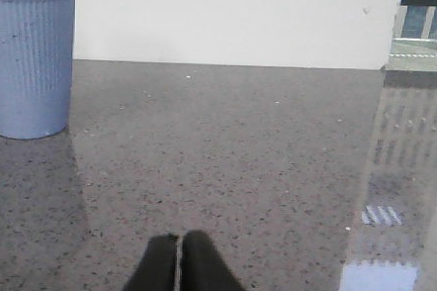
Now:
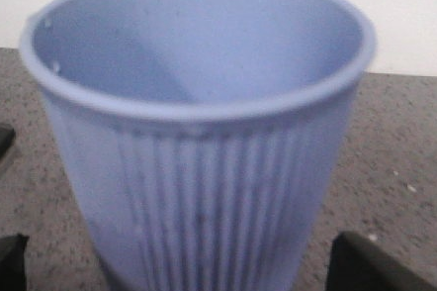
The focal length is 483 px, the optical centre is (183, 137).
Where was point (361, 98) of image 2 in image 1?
[141, 70]
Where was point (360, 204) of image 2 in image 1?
[121, 100]
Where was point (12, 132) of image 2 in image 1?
out of view
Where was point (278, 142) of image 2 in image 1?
[33, 5]
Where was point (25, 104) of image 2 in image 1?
out of view
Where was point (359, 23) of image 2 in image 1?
out of view
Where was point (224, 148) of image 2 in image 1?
[16, 5]
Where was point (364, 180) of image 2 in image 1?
[127, 94]
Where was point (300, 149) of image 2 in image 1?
[43, 11]
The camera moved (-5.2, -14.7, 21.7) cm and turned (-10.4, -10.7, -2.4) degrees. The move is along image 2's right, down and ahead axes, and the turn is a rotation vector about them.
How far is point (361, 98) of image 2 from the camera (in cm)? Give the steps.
In image 1: (141, 70)
Lens distortion: small
Corrected for the turn = (141, 70) rotated by (10.4, 10.7, 2.4) degrees = (237, -23)
Shift in x = 237 − 361 = -124 px
Pixels from centre = 237 − 183 = 54 px
Depth = (focal length × move right − pixels from centre × move ahead) / shift = (483 × (-5.2) − 54 × 21.7) / (-124) = (-2511.6 − 1171.8) / (-124) = -3683.4 / (-124) = 29.7 cm
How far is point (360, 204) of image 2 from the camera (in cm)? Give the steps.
In image 1: (121, 100)
Lens distortion: small
Corrected for the turn = (121, 100) rotated by (10.4, 10.7, 2.4) degrees = (215, 9)
Shift in y = 9 − 204 = -195 px
Pixels from centre = 9 − 137 = -128 px
Depth = (focal length × move down − pixels from centre × move ahead) / shift = (483 × (-14.7) − (-128) × 21.7) / (-195) = (-7100.1 − (-2777.6)) / (-195) = -4322.5 / (-195) = 22.2 cm
